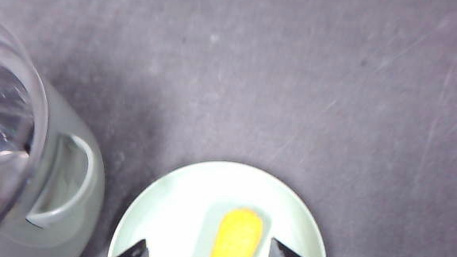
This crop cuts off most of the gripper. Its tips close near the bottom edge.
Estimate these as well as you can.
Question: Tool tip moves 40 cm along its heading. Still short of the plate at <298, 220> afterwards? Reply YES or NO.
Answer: NO

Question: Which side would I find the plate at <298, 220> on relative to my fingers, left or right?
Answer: Hmm, right.

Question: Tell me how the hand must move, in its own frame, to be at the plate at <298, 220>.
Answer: The gripper should go 8.6 cm to the right, 8.8 cm down and 18.9 cm forward.

